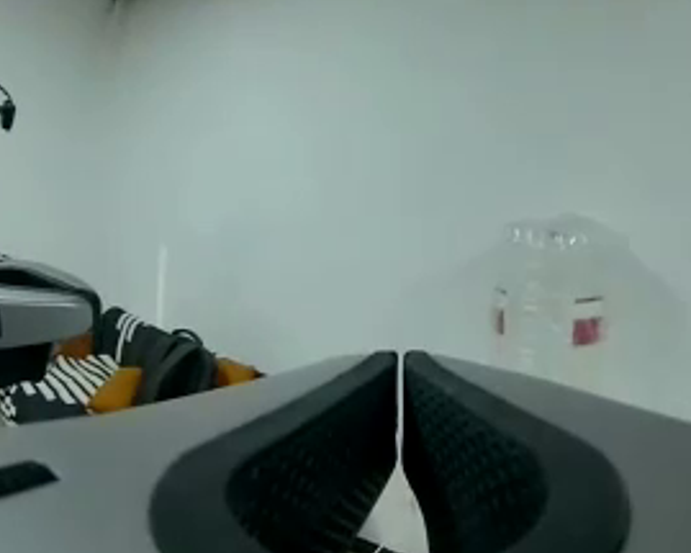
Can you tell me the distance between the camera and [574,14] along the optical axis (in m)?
0.810

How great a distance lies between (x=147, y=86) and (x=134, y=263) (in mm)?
972

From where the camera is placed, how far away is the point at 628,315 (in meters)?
0.858

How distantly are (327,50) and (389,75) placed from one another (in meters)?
0.303

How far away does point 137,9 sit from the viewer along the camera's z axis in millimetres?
2031

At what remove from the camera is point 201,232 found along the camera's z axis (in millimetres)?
1687

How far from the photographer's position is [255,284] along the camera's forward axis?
5.009ft

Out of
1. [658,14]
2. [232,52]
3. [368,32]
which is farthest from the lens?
[232,52]

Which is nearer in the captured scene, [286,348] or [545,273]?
[545,273]

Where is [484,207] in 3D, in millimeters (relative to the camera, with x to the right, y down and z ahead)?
(390, -186, 1035)

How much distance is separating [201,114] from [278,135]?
526 millimetres

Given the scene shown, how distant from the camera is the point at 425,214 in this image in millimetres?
1133

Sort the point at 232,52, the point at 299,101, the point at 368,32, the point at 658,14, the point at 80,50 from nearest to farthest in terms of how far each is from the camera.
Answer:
the point at 658,14 → the point at 368,32 → the point at 299,101 → the point at 232,52 → the point at 80,50

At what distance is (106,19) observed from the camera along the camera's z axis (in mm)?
2101

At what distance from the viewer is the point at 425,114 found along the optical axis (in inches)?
43.21

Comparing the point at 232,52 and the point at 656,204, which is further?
the point at 232,52

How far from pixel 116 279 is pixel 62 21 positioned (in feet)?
5.425

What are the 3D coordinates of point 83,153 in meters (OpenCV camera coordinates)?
(-1.707, -0.691, 2.221)

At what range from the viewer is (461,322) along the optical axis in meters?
1.108

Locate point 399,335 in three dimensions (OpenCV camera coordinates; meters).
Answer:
(0.163, 0.185, 1.217)

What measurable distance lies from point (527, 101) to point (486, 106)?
123 millimetres

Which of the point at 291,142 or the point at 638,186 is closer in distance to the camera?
the point at 638,186

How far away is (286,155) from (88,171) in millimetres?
1729
